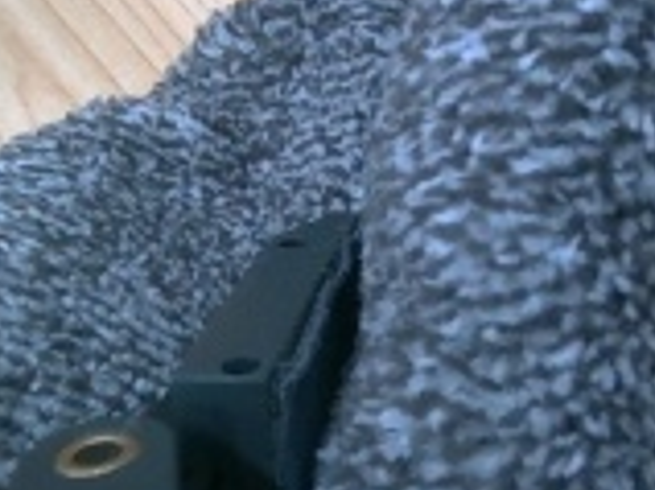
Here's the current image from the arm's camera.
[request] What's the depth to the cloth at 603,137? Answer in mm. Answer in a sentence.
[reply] The camera is 73 mm from the cloth at 603,137.
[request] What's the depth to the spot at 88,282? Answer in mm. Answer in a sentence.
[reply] The camera is 102 mm from the spot at 88,282.
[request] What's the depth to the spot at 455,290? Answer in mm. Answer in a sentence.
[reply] The camera is 67 mm from the spot at 455,290.
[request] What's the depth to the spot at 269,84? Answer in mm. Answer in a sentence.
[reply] The camera is 123 mm from the spot at 269,84.
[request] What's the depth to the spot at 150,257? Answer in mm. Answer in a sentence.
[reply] The camera is 106 mm from the spot at 150,257.
